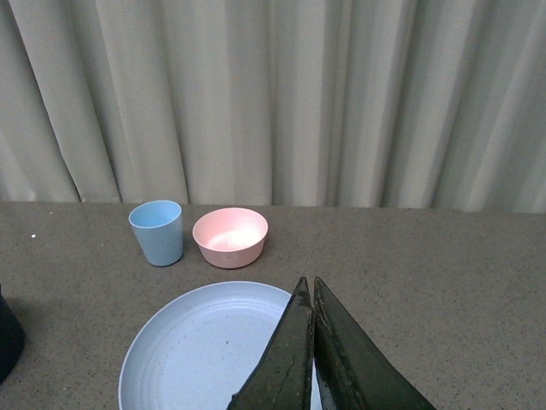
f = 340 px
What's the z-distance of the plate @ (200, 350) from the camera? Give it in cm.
around 38.7 centimeters

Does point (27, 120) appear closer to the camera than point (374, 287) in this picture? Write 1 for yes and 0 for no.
0

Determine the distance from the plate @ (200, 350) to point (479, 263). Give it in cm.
around 43.6 centimeters

